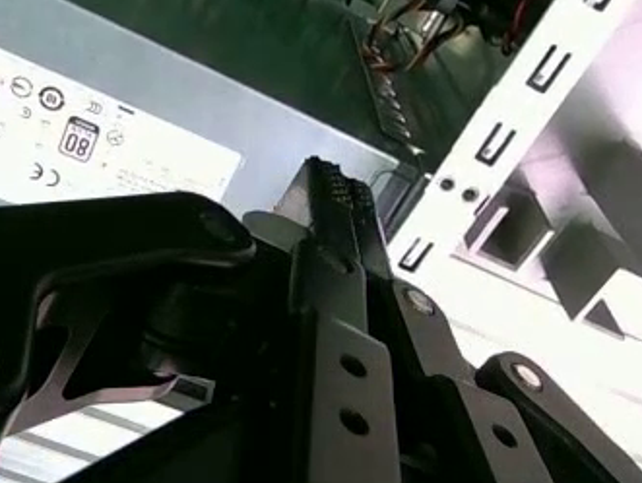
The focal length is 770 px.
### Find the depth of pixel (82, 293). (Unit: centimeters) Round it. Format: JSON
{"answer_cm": 9}

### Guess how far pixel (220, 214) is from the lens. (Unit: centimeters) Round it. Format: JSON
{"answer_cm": 12}

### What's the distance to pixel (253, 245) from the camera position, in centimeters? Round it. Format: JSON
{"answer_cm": 12}

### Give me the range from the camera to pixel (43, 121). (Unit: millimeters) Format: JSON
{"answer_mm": 203}

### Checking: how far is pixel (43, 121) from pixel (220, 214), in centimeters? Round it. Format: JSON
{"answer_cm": 11}

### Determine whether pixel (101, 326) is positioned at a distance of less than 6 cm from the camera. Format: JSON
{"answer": false}

